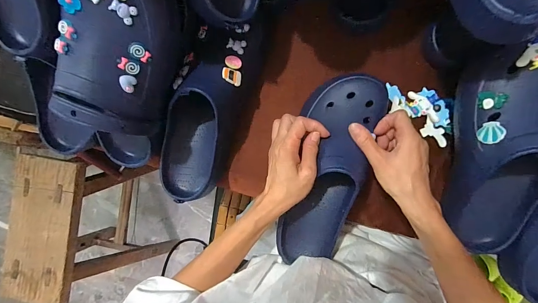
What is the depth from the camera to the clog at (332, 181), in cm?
40.2
